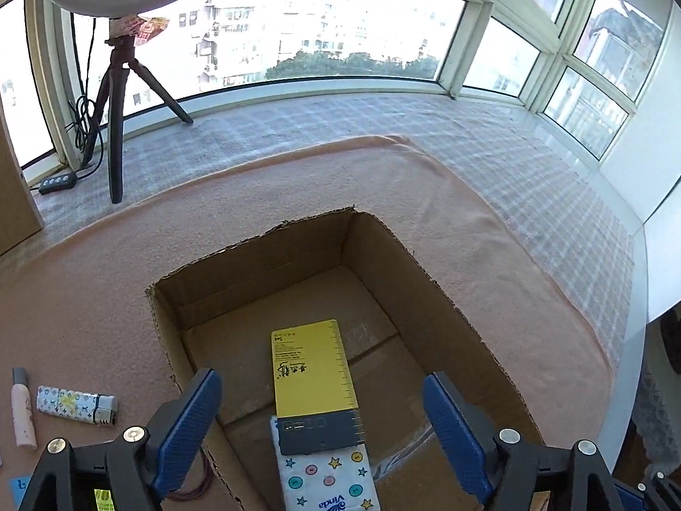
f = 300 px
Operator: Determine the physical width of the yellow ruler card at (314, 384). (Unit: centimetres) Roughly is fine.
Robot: 5 centimetres
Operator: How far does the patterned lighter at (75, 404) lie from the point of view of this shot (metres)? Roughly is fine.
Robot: 0.16 metres
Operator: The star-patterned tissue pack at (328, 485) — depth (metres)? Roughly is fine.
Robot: 0.15 metres
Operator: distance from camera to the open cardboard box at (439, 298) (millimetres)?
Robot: 198 millimetres
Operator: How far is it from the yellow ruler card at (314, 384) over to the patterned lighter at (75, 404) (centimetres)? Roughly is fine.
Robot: 18 centimetres
